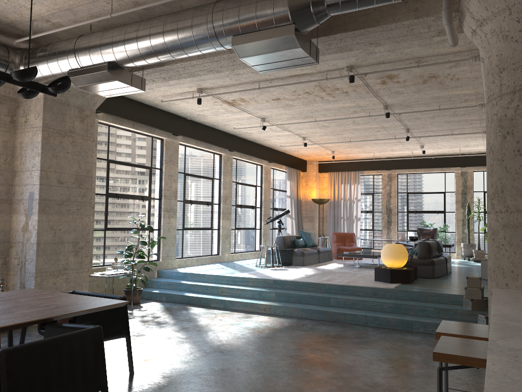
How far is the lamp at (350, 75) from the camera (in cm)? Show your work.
Edge pixels: (347, 66), (353, 83)
Real size ~ 25.4 cm
Apparent size = sqrt((353 - 347)**2 + (83 - 66)**2) = 18 px
Focal length ~ 450 px
Distance from the camera = focal length * real size / apparent size = 450 * 25.4 / 18 = 635.0 cm
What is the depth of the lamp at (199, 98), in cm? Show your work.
Edge pixels: (199, 87), (200, 104)
Real size ~ 28.3 cm
Apparent size = sqrt((200 - 199)**2 + (104 - 87)**2) = 17 px
Distance from the camera = focal length * real size / apparent size = 450 * 28.3 / 17 = 749.1 cm
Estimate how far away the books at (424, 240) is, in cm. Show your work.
Edge pixels: (417, 242), (434, 239)
Real size ~ 41.1 cm
Apparent size = sqrt((434 - 417)**2 + (242 - 239)**2) = 17 px
Distance from the camera = focal length * real size / apparent size = 450 * 41.1 / 17 = 1087.9 cm
